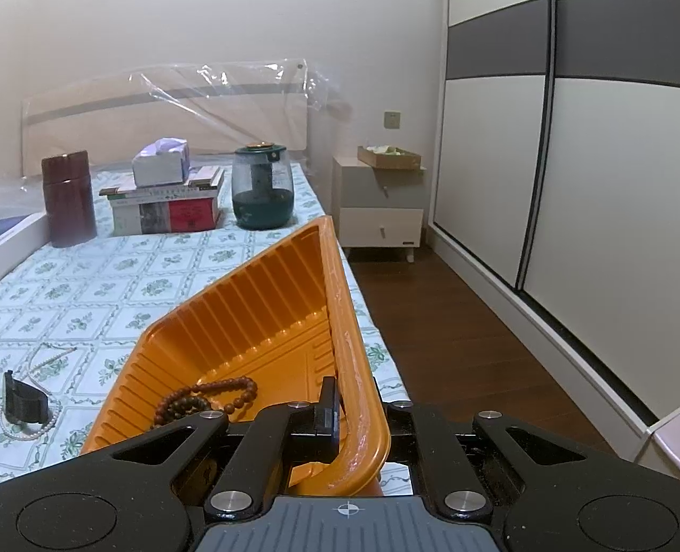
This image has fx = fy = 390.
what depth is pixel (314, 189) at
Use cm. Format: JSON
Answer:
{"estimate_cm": 204.0}
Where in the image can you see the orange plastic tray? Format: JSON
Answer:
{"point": [252, 316]}
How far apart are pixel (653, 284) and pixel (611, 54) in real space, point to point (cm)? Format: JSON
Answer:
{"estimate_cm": 67.1}
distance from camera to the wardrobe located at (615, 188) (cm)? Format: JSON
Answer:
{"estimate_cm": 92.3}
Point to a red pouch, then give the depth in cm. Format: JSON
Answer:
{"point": null, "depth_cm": null}
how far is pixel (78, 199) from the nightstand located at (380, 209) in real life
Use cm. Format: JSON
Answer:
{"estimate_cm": 138.8}
